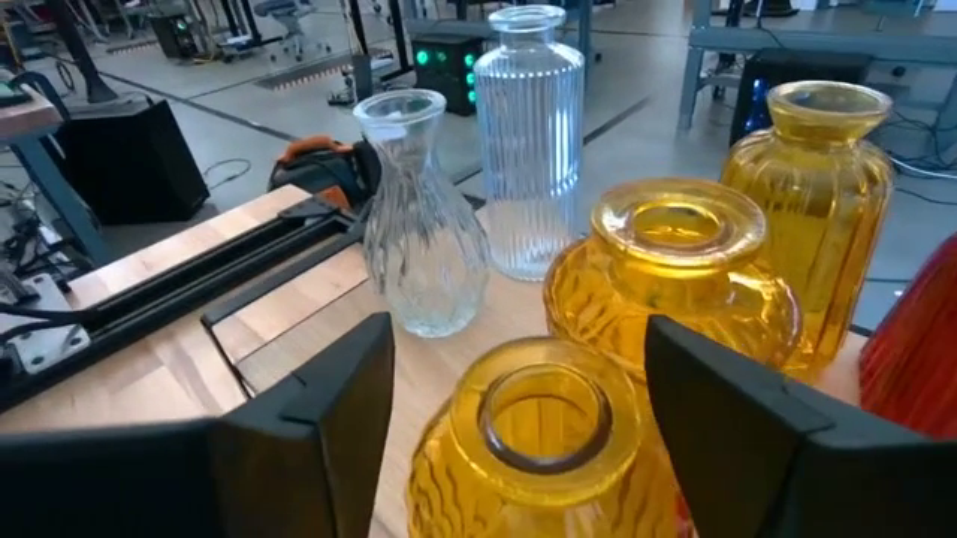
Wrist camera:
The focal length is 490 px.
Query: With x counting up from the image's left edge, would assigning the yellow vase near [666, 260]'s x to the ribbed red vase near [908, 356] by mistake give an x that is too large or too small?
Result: too small
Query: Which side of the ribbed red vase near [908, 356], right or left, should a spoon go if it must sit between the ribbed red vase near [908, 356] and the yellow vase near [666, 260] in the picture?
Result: left
